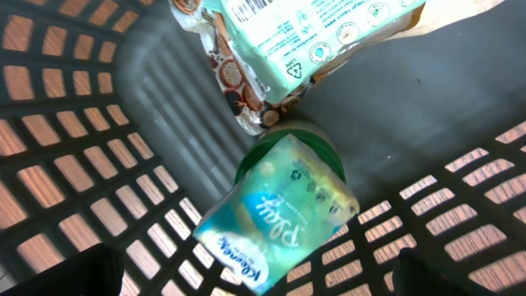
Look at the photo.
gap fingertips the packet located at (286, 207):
0.049 m.
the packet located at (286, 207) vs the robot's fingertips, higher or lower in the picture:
Higher.
